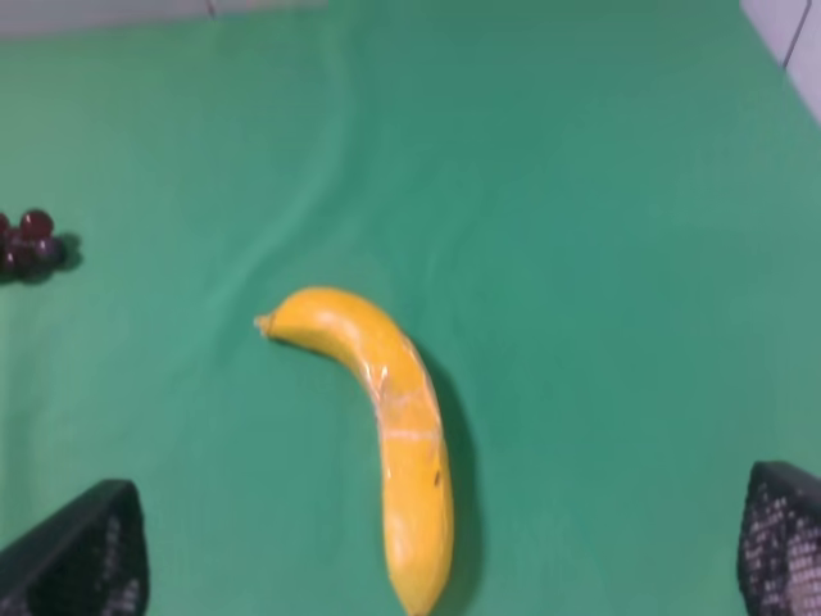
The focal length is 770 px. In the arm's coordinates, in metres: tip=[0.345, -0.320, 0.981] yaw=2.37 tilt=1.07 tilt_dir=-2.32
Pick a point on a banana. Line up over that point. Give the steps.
Banana: pixel (386, 425)
Going straight down, the gripper lands: below the image
Gap right in the image ≈ -0.021 m
Gap up in the image ≈ 0.138 m
Image right, in the arm's axes = (cos(yaw), sin(yaw)) = (cos(2.37), sin(2.37)) = (-0.717, 0.697)
Image up, in the arm's axes = (-sin(yaw), cos(yaw)) = (-0.697, -0.717)
Move = gap right · image right + gap up · image up = -0.021 · (-0.717, 0.697) + 0.138 · (-0.697, -0.717) = (-0.081, -0.114) m
Goal = tip + move = (0.345, -0.320) + (-0.081, -0.114) = (0.264, -0.434) m
Distance to move = √((-0.081)² + (-0.114)²) = 0.140 m
Lined up already (within 0.02 m)? 0.140 ≥ 0.02, so no
